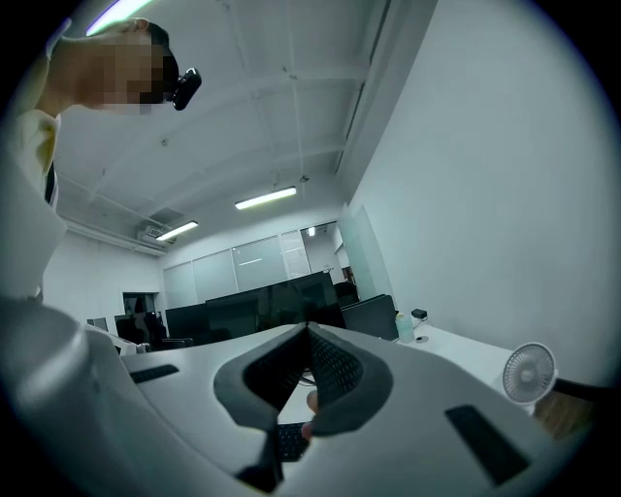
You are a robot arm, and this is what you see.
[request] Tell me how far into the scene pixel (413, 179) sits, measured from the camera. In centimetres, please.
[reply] roughly 116.9 centimetres
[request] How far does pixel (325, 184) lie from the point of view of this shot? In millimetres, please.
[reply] roughly 3555 millimetres
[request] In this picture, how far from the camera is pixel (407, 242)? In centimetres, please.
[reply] roughly 153.4 centimetres
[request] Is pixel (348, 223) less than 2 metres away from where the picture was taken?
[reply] no
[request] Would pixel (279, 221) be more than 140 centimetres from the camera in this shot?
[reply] yes
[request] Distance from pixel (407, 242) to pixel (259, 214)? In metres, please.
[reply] roughly 3.107 metres
